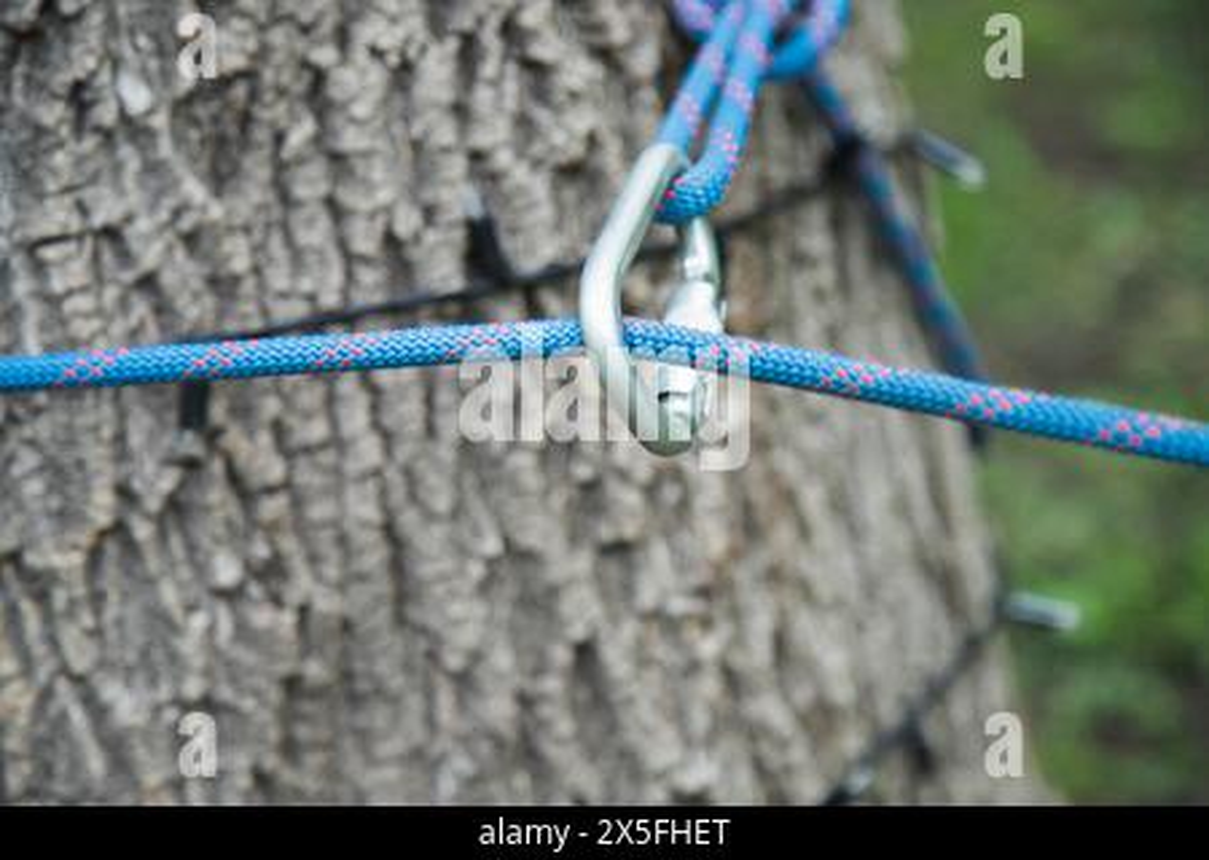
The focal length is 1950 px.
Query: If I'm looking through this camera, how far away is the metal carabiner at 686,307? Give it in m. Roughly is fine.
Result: 0.72 m
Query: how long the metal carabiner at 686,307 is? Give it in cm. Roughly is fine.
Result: 10 cm
